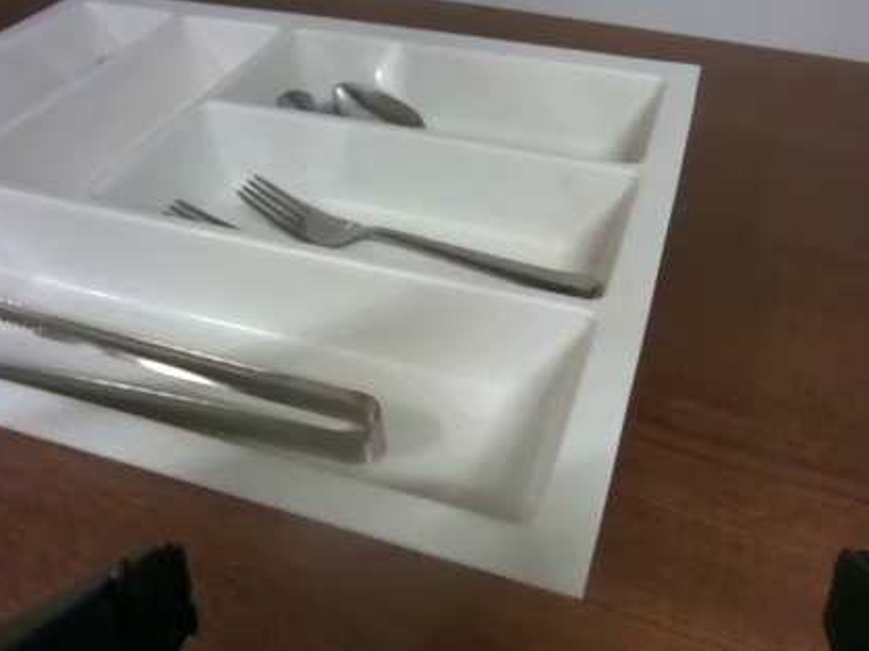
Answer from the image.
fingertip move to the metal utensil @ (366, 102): 8.4 cm to the left; 3.0 cm up; 35.9 cm forward
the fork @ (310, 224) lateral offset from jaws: 10.1 cm to the left
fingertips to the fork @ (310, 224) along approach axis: 27.1 cm
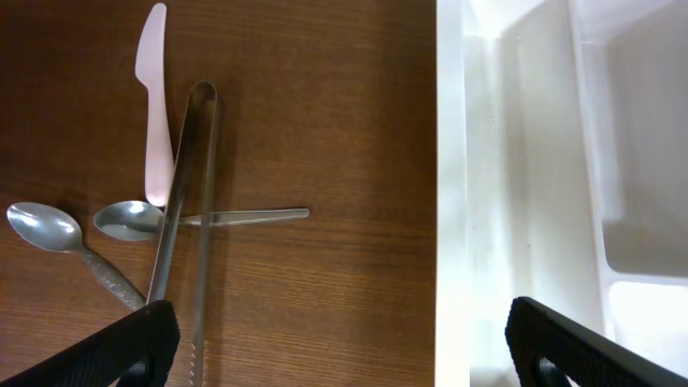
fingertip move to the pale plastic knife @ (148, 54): 15.7 cm to the left; 5.1 cm up; 22.7 cm forward
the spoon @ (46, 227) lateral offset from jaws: 19.4 cm to the left
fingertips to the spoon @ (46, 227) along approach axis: 12.1 cm
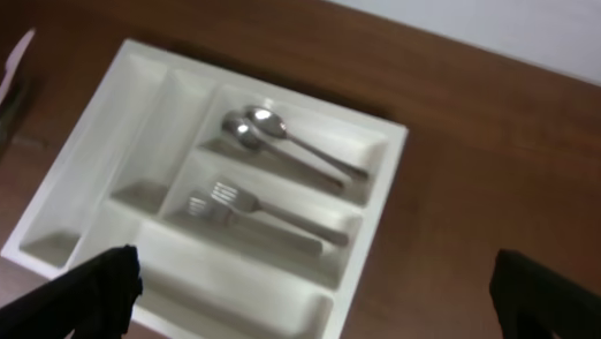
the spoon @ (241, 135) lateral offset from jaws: 10.0 cm to the left
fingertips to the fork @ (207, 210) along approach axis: 34.7 cm
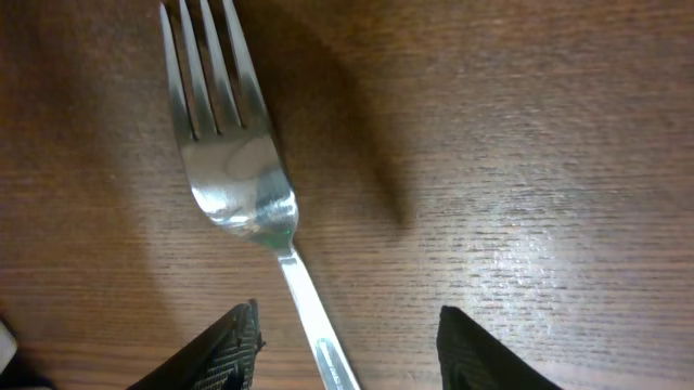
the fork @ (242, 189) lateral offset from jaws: 2.8 cm to the left
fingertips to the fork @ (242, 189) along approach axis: 1.8 cm
